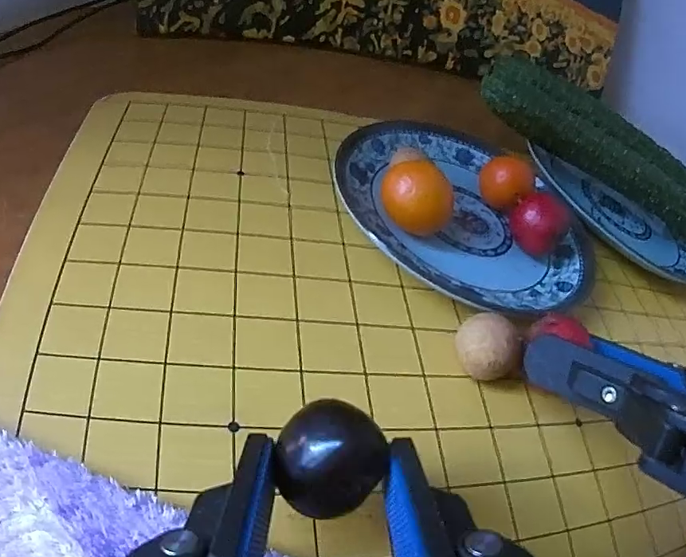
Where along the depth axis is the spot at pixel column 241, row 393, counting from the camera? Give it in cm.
It's about 15.6 cm away.
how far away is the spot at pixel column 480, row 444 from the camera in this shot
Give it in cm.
Roughly 16.7 cm.
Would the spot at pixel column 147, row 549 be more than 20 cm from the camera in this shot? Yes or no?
no
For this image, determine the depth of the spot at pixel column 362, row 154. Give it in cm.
Roughly 25.8 cm from the viewpoint.
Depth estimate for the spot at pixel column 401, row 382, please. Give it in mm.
Somewhere near 177 mm.
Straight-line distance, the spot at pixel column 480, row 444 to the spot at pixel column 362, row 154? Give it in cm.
Somewhere around 16.2 cm.
